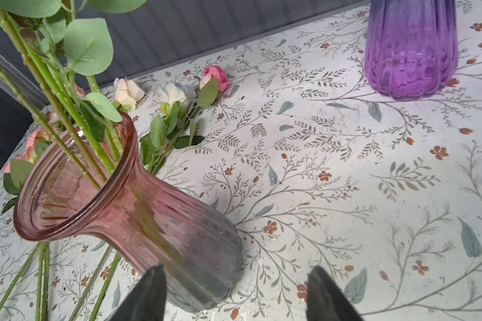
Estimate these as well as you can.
The approach depth from the fingertips to the pink vase at x=162, y=228 is about 10.8 cm.
Seen from the wrist camera, the pink vase at x=162, y=228 is offset from the fingertips by 5.7 cm to the left.
